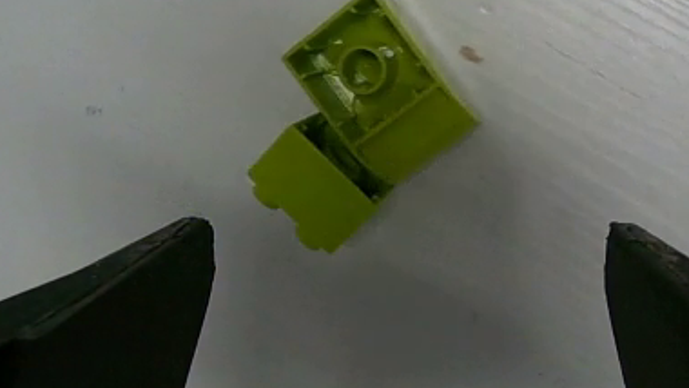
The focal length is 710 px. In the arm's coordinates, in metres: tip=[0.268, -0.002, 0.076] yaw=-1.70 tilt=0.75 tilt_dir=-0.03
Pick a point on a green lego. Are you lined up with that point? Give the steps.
Green lego: at (390, 115)
Spot straight below the gripper: (434, 183)
Error right in the image ≈ -0.009 m
Error up in the image ≈ 0.022 m
Image right, in the arm's axes = (cos(yaw), sin(yaw)) = (cos(-1.70), sin(-1.70)) = (-0.129, -0.992)
Image up, in the arm's axes = (-sin(yaw), cos(yaw)) = (0.992, -0.129)
Move = error right · image right + error up · image up = -0.009 · (-0.129, -0.992) + 0.022 · (0.992, -0.129) = (0.023, 0.006) m
New position = tip + move = (0.268, -0.002) + (0.023, 0.006) = (0.291, 0.004) m
Length of the move = √(0.023² + 0.006²) = 0.024 m
Lined up (within 0.02 m)? 0.024 ≥ 0.02, so no
